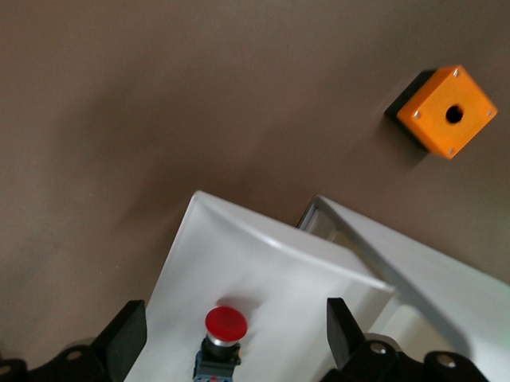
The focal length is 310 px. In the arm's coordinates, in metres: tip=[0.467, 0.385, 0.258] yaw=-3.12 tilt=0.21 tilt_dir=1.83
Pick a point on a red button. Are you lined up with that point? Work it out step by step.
Red button: at (225, 324)
Where the gripper would land: (236, 223)
Offset right in the picture ≈ -0.013 m
Offset up in the picture ≈ -0.094 m
Picture right, in the arm's axes = (cos(yaw), sin(yaw)) = (cos(-3.12), sin(-3.12)) = (-1.000, -0.022)
Picture up, in the arm's axes = (-sin(yaw), cos(yaw)) = (0.022, -1.000)
Move = offset right × picture right + offset up × picture up = -0.013 × (-1.000, -0.022) + (-0.094) × (0.022, -1.000) = (0.011, 0.094) m
Goal = tip + move = (0.467, 0.385) + (0.011, 0.094) = (0.478, 0.479) m
Length of the move = √(0.011² + 0.094²) = 0.095 m
Lined up (within 0.02 m)? 0.095 ≥ 0.02, so no
